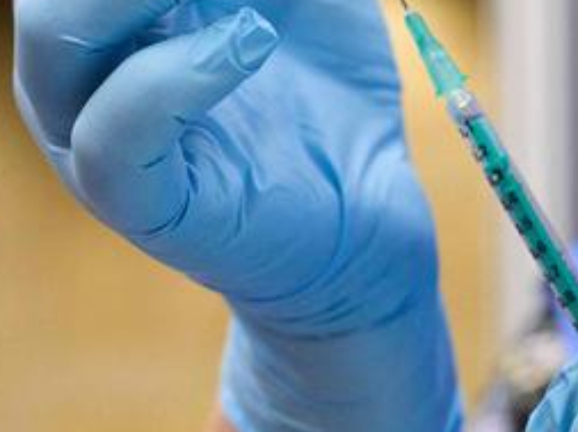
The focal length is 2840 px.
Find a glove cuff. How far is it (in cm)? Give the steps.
Pixel: (346, 398)
Edge pixels: (220, 392), (460, 405)
Apparent size = sqrt((460 - 220)^2 + (405 - 392)^2) = 240 px
Physical size: about 5.5 cm
Depth = focal length * physical size / apparent size = 2840 * 5.5 / 240 = 65.1 cm
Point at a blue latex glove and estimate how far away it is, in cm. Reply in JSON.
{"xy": [247, 108], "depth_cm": 63.3}
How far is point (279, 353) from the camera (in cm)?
64.4
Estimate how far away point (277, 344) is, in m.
0.642
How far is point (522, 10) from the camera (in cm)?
105.1
